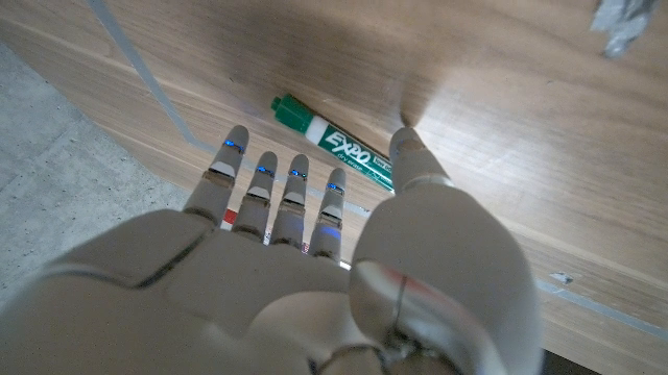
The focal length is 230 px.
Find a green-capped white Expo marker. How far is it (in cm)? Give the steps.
Position in the image: (295, 116)
Opposite edges: (329, 151), (343, 131)
Span in pixels = sqrt((343 - 329)^2 + (151 - 131)^2) = 24 px
Real span: about 1.6 cm
Depth = focal length * real span / span in pixels = 230 * 1.6 / 24 = 15.3 cm
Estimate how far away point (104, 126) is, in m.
0.371
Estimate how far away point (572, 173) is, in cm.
12.5
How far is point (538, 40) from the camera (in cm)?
8.6
